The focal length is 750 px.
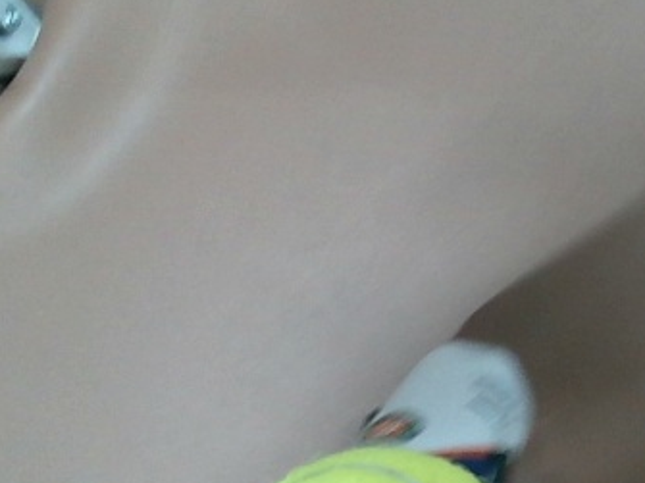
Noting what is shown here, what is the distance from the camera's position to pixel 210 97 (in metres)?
0.45

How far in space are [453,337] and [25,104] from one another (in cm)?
30.5

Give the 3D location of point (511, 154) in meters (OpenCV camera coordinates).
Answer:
(0.098, -0.045, 0.384)

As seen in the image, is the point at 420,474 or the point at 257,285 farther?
the point at 257,285

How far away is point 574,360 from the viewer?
39.9 cm

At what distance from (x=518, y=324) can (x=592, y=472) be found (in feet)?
0.34

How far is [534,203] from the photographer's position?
1.267 ft

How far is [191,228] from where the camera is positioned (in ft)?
1.59

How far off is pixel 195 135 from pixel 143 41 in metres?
0.06

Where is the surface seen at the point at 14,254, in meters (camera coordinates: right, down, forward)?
(-0.213, 0.012, 0.557)

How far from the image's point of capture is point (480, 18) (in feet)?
1.22

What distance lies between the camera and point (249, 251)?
471 mm

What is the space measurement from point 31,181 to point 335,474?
1.444 ft

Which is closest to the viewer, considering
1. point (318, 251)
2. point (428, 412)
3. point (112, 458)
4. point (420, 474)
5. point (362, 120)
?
point (420, 474)

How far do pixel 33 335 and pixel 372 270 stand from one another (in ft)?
0.92

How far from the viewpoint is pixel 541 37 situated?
1.189 feet

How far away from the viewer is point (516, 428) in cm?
37.8

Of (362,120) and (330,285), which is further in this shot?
(330,285)

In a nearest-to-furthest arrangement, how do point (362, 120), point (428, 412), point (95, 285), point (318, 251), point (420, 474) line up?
point (420, 474)
point (428, 412)
point (362, 120)
point (318, 251)
point (95, 285)

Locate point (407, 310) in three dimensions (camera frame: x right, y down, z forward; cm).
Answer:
(5.0, 4.1, 43.6)

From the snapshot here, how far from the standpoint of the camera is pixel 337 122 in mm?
422

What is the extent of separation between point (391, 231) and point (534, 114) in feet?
0.34

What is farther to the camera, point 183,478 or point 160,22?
point 183,478
